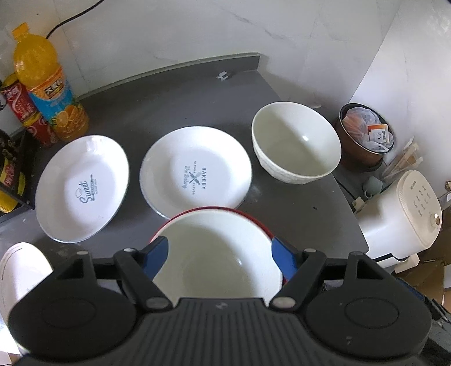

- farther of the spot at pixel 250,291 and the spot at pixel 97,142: the spot at pixel 97,142
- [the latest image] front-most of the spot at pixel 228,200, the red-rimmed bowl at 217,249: the red-rimmed bowl at 217,249
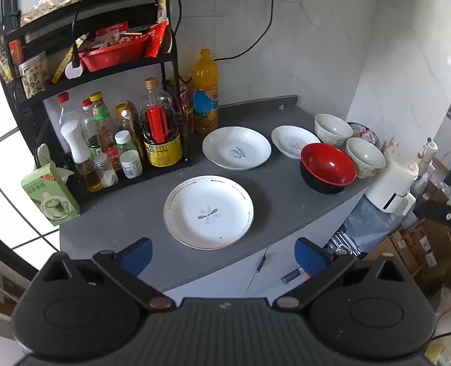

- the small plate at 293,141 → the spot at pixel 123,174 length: 55 centimetres
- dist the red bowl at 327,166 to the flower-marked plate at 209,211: 37 centimetres
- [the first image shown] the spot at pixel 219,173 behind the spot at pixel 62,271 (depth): 29 centimetres
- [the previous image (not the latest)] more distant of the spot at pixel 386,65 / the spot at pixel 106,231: the spot at pixel 386,65
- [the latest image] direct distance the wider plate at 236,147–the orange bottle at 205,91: 20 centimetres
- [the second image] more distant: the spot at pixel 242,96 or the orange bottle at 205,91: the spot at pixel 242,96
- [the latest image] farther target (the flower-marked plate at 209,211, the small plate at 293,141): the small plate
